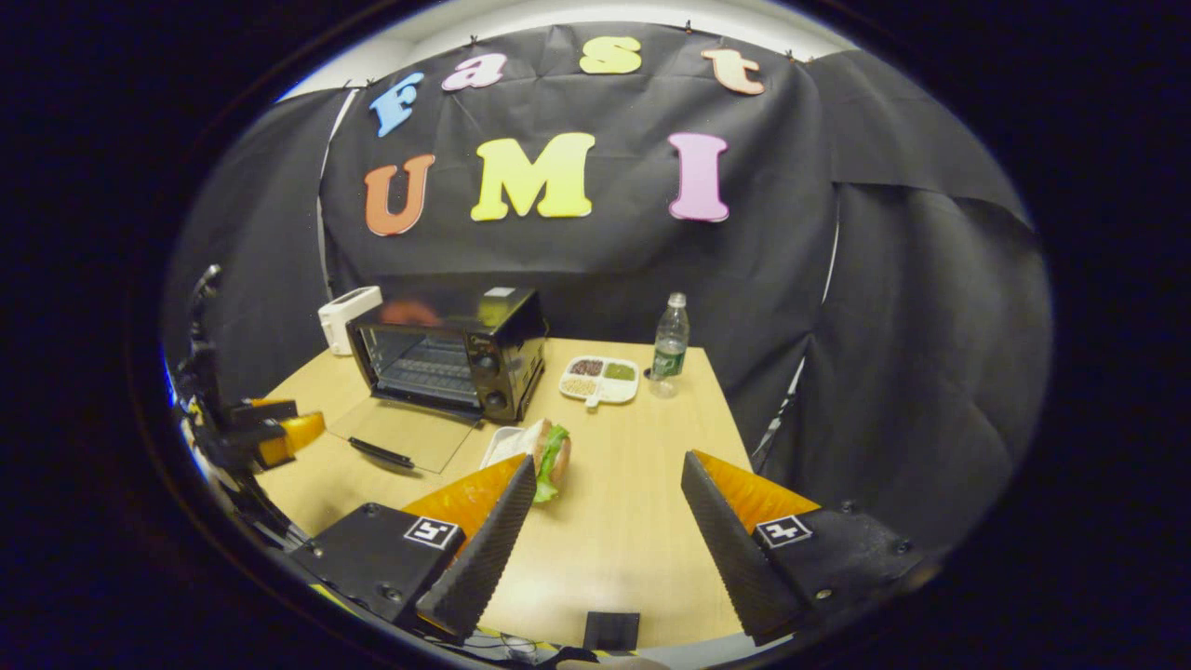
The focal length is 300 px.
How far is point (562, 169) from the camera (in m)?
0.668
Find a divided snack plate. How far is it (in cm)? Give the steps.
Location: (584, 382)
Edge pixels: (560, 378), (637, 385)
Size in the image = √((637 − 560)² + (385 − 378)²) = 77 px
Actual size ≈ 16.0 cm
Depth = focal length × actual size / size in the image = 300 × 16.0 / 77 = 62.3 cm
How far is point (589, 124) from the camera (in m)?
0.596
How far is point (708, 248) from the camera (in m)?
0.700
